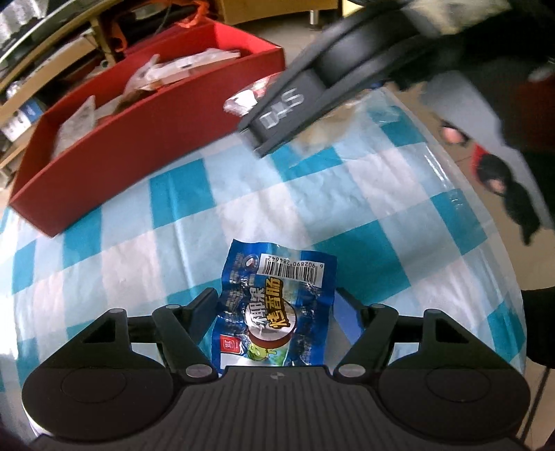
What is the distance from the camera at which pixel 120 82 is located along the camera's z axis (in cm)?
26.6

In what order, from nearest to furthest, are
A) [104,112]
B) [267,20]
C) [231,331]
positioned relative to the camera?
[231,331], [104,112], [267,20]

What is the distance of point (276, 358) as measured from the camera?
5.13 inches

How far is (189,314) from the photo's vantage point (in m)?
0.106

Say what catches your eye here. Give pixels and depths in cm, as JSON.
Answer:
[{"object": "blue sausage snack packet", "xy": [278, 305], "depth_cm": 13.7}, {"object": "checked tablecloth", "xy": [347, 215], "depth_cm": 18.8}, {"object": "red box", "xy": [139, 149], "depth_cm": 19.8}]

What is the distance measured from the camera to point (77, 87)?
234 millimetres

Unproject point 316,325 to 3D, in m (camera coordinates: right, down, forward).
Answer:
(0.022, 0.051, 0.138)

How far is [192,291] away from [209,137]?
0.144 meters

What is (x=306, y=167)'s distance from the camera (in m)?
0.208

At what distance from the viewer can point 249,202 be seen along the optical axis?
0.198m

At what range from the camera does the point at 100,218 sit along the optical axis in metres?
0.202

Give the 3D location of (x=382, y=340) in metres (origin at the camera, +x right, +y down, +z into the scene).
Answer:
(0.035, 0.035, 0.075)

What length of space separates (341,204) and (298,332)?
0.335 feet

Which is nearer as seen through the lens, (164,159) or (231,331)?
(231,331)

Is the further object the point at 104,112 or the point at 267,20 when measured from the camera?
the point at 267,20

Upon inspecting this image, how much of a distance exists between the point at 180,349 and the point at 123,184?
20.3 cm

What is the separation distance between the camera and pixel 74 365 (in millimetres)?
49

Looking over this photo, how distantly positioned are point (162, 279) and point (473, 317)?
0.237 m
